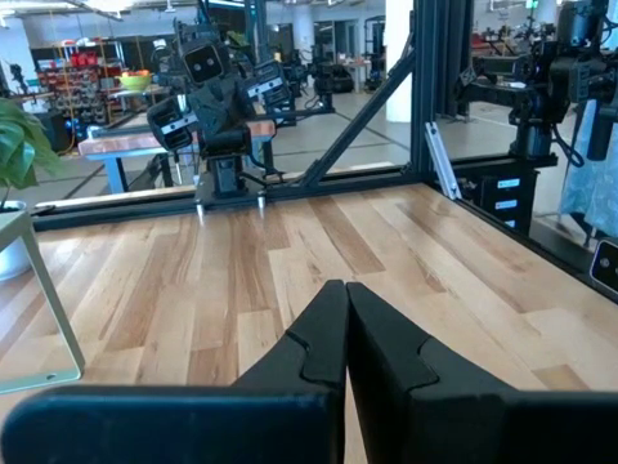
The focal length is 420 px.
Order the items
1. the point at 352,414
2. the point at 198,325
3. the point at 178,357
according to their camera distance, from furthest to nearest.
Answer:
the point at 198,325, the point at 178,357, the point at 352,414

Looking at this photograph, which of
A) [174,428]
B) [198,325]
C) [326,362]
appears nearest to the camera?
[174,428]

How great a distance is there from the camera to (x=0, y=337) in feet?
1.226

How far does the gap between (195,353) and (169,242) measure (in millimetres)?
229

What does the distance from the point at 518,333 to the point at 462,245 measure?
0.521ft

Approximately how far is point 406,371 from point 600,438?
0.030m

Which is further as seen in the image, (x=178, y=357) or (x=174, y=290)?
(x=174, y=290)

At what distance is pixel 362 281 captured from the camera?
1.402 feet

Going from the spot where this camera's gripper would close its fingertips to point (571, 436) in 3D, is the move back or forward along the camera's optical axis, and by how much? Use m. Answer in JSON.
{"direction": "back", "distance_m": 0.075}

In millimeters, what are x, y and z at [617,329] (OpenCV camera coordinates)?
(251, 79, 337)

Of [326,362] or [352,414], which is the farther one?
[352,414]

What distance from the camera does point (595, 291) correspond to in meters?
0.388

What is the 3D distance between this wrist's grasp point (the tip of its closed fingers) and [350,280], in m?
0.321

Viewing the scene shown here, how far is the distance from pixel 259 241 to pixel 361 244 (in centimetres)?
12.6

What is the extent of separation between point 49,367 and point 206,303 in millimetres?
138

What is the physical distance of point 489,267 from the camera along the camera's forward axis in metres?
0.436

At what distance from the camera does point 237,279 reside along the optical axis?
0.442m

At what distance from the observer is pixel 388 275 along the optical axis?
434 millimetres

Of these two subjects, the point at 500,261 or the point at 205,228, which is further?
the point at 205,228

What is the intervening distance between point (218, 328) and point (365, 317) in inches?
12.14

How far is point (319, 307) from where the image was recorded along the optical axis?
0.088m

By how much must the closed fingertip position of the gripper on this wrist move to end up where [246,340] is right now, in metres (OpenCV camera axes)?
(-0.062, 0.072, 0.240)

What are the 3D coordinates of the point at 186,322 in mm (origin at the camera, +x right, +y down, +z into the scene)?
(-112, 83, 378)

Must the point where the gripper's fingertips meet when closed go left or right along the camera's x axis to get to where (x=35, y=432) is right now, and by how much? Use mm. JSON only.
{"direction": "left", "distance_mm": 33}

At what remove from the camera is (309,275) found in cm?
44.2

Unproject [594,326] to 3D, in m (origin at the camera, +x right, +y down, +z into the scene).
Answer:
(0.236, 0.078, 0.342)

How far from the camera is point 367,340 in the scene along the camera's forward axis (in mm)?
78
